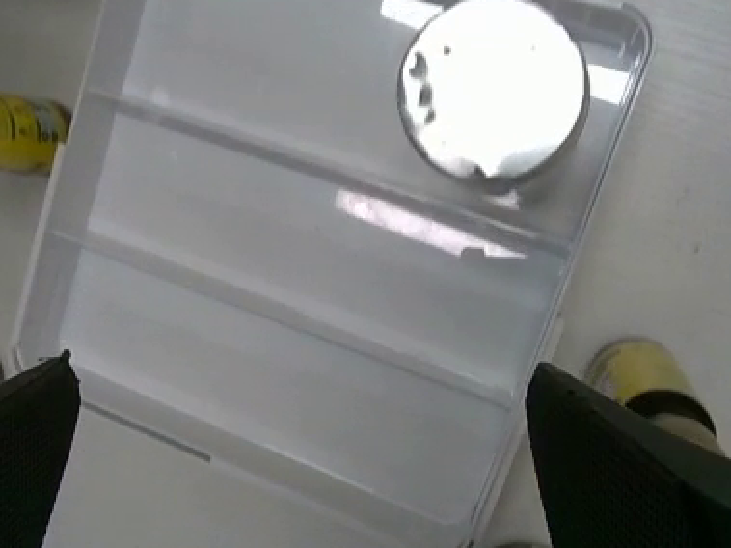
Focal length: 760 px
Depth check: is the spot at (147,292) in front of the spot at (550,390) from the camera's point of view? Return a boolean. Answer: False
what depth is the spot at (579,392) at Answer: 4.9 inches
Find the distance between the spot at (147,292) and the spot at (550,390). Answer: 13.2 inches
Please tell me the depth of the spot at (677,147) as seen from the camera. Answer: 14.5 inches
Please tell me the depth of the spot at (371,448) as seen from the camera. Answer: 15.9 inches
